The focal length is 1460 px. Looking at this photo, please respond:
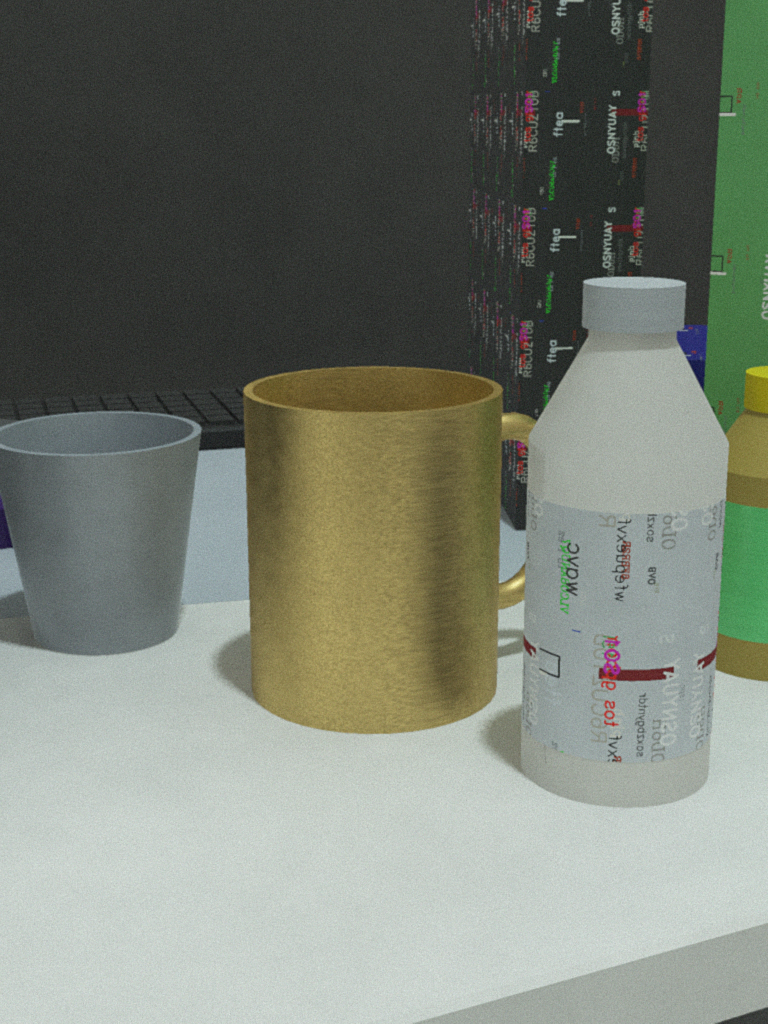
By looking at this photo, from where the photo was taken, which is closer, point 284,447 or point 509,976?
point 509,976

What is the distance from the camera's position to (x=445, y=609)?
1.616ft

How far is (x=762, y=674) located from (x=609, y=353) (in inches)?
6.87

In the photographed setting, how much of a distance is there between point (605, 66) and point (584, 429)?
0.32 m

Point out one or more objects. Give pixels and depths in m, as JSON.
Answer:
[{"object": "bottle", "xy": [623, 560], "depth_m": 0.423}, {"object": "mug", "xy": [376, 545], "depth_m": 0.479}]

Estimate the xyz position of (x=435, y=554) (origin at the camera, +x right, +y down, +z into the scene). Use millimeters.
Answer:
(17, 14, 485)

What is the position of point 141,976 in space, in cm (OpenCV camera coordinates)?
(-6.0, 11.4, 35.8)

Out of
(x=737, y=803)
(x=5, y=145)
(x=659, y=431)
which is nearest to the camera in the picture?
(x=659, y=431)

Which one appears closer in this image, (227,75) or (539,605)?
(539,605)

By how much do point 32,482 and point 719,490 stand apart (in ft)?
0.84

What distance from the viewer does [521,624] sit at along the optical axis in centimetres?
60.3

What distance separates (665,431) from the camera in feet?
1.37

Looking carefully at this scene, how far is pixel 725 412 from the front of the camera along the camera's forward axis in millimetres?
597

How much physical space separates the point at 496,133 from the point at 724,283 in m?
0.23

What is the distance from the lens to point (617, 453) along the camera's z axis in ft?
1.37

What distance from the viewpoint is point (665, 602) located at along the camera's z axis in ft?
1.40

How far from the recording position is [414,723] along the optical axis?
0.50m

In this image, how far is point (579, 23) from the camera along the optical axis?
2.210ft
